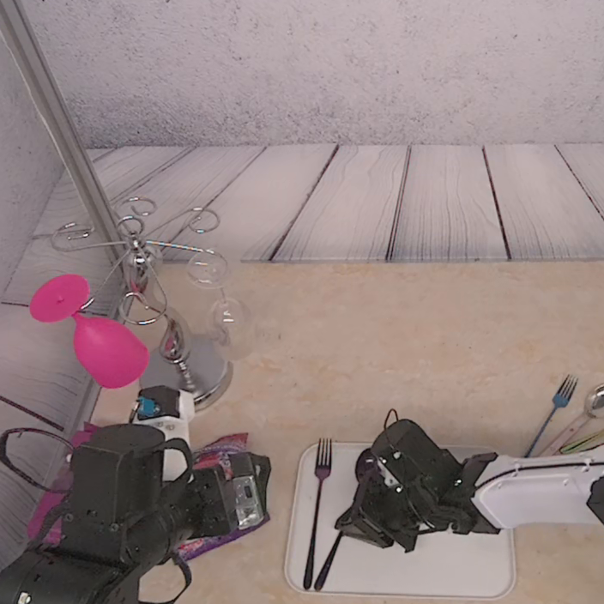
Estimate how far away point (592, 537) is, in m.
0.89
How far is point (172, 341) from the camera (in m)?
1.00
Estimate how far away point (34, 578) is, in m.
0.44
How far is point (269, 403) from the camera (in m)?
1.05
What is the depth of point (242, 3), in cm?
90.8
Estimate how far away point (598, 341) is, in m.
1.12
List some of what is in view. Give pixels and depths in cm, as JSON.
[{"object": "purple metal fork", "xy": [323, 449], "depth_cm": 97.4}, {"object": "blue handled fork", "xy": [562, 395], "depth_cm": 104.7}, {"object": "white plastic tray", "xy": [437, 562], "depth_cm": 86.2}, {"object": "purple metal spoon", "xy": [324, 569], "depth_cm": 86.5}, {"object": "pink Lot 100 gummy bag", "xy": [45, 522], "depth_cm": 48.6}, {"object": "pink handled silver spoon", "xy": [601, 400], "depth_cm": 101.7}]
